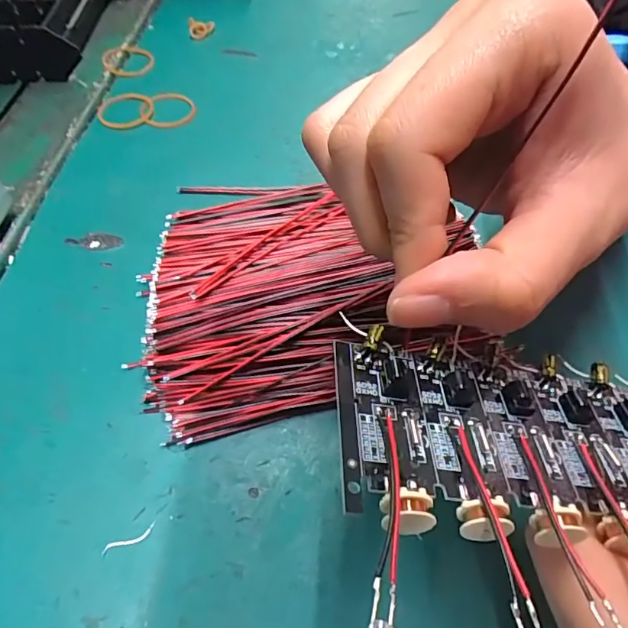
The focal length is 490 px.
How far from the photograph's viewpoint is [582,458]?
0.365ft

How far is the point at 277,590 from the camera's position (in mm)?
154

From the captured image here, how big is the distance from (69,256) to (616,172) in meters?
0.22

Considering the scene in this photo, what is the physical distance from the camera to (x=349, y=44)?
0.34m

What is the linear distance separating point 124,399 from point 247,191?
0.401 feet

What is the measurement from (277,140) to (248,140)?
0.02m

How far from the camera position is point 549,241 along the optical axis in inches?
4.30

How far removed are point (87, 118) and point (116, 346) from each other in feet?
0.53

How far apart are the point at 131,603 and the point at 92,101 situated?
0.27 m

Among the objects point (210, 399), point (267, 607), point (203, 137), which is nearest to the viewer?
point (267, 607)

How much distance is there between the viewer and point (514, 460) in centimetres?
10.6

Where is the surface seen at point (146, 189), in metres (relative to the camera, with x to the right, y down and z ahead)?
(-0.087, -0.064, 0.255)

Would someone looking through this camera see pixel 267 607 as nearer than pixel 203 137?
Yes

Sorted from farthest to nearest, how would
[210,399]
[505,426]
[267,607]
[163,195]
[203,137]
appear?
[203,137] > [163,195] > [210,399] > [267,607] > [505,426]

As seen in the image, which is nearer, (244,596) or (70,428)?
(244,596)

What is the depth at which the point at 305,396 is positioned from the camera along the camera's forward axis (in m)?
0.18

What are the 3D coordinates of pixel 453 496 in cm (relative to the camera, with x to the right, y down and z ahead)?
(2.7, 3.6, 9.7)

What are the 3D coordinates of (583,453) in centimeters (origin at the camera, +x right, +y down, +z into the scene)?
(6.2, 3.2, 11.3)

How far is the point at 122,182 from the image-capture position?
0.26 metres

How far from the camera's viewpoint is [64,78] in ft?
0.99

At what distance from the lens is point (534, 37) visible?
101mm

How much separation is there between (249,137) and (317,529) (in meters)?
0.21

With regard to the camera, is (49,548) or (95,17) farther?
(95,17)
